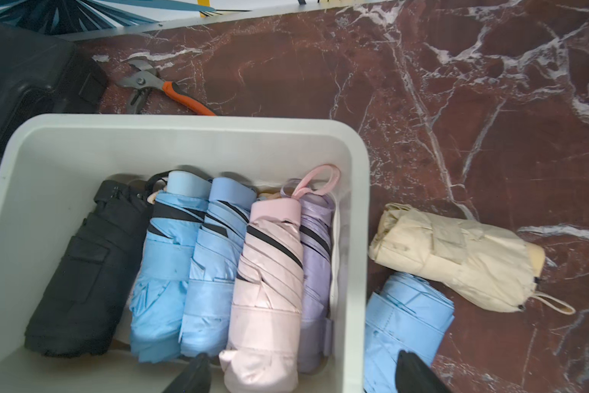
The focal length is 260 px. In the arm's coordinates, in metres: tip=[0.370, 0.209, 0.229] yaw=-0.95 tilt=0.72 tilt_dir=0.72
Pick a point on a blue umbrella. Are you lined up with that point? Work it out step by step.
Blue umbrella: at (180, 207)
Where the gripper would land if lowered vertically: (320, 320)
Offset right in the image ≈ -0.132 m
Offset up in the image ≈ 0.096 m
Image right, in the arm's axes = (cos(yaw), sin(yaw)) = (cos(-0.95), sin(-0.95)) = (0.582, -0.813)
Image up, in the arm's axes = (-sin(yaw), cos(yaw)) = (0.813, 0.582)
Move = offset right · image right + offset up · image up = -0.132 · (0.582, -0.813) + 0.096 · (0.813, 0.582) = (0.001, 0.163) m
Target = tip + move = (0.370, 0.209) + (0.001, 0.163) = (0.371, 0.372) m
Distance to move = √(0.001² + 0.163²) = 0.163 m
Lined up (within 0.02 m)? 0.163 ≥ 0.02, so no
